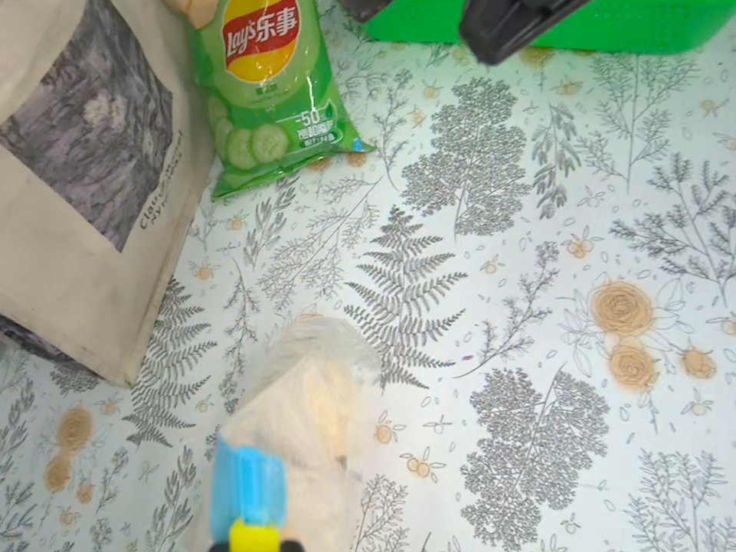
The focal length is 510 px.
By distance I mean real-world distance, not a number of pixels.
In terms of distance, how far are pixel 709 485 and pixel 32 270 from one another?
48.6 centimetres

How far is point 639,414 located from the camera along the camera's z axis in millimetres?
415

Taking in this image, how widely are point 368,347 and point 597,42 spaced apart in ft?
1.044

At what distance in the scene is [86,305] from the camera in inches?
15.65

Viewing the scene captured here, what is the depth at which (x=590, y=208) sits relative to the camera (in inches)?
18.56

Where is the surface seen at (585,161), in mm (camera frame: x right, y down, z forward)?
(172, -90, 486)

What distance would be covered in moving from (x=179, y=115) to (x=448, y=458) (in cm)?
37.5

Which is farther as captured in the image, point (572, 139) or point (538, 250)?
point (572, 139)

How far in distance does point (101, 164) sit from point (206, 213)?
0.542ft

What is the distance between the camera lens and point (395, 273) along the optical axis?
47.3 cm

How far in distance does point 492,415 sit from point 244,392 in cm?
20.1

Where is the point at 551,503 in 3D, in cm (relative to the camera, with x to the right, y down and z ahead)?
(12.0, 14.8, 40.0)

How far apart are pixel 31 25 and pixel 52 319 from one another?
0.211 m

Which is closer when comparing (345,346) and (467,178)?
(345,346)

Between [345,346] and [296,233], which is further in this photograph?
[296,233]

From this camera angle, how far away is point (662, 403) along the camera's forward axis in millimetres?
416

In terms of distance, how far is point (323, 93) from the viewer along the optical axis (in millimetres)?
462

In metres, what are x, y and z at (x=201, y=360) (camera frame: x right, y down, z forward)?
(-0.158, 0.075, 0.467)

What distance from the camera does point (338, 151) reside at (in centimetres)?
50.6

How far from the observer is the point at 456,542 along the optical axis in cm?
39.6

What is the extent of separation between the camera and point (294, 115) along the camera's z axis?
0.459 m
